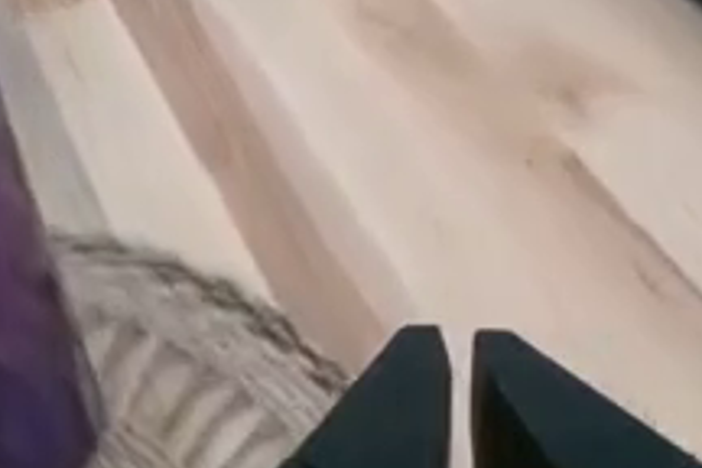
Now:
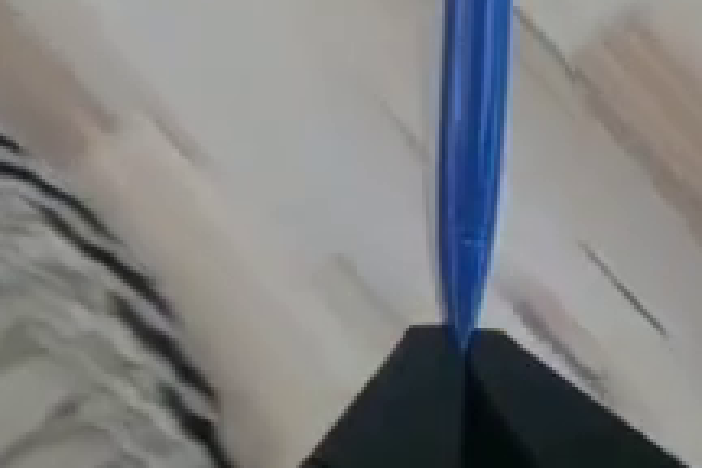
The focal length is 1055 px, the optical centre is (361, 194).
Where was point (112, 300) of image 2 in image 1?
out of view
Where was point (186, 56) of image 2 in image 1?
[473, 328]
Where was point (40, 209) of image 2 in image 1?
hidden
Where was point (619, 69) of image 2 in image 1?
out of view
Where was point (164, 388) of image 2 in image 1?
out of view
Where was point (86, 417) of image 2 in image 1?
out of view
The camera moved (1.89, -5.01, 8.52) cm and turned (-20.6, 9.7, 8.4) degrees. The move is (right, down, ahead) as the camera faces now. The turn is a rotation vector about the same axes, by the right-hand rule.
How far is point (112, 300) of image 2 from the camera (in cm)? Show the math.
Same point in image 1: out of view, so can't triangulate
Depth ≈ 24.4 cm
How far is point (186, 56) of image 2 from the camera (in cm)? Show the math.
Same point in image 1: (473, 328)
Lens distortion: small
Corrected for the turn = (473, 328) rotated by (20.6, -9.7, -8.4) degrees = (283, -61)
Shift in y = -61 - 56 = -117 px
Pixels from centre = -61 - 194 = -255 px
Depth = (focal length × move down - pixels from centre × move ahead) / shift = (1055 × (-5.01) - (-255) × 8.52) / (-117) = (-5285.55 - (-2172.6)) / (-117) = -3112.95 / (-117) = 26.6 cm
